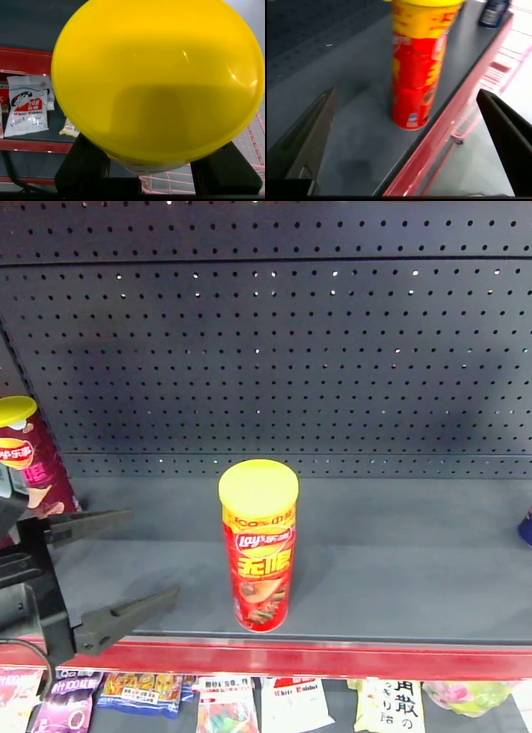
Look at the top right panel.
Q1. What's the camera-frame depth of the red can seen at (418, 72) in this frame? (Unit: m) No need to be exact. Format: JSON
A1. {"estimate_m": 0.20}

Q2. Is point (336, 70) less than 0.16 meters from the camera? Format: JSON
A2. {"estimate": false}

